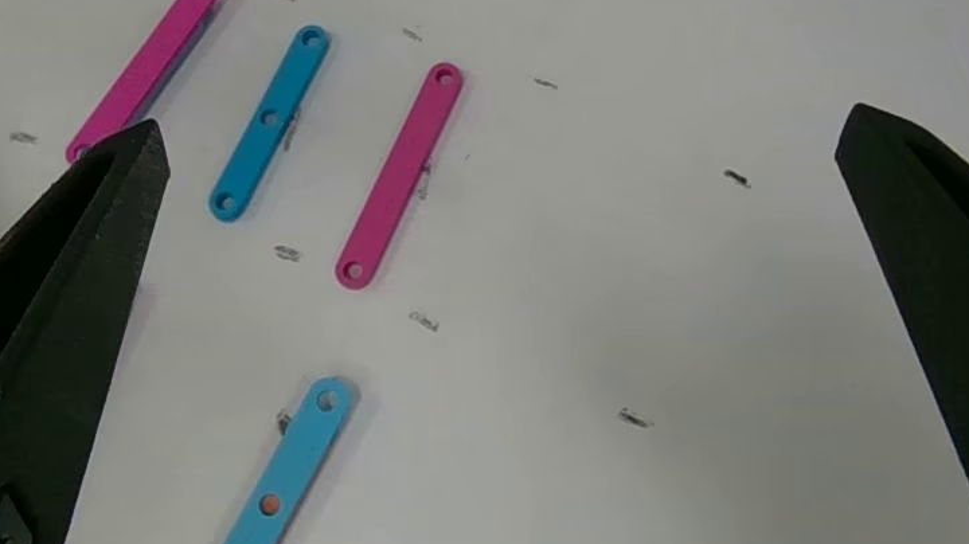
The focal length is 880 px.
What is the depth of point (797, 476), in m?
0.369
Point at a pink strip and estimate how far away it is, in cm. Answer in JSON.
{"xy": [419, 133], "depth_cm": 44.7}
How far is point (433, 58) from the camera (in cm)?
47.2
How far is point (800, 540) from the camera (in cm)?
35.9
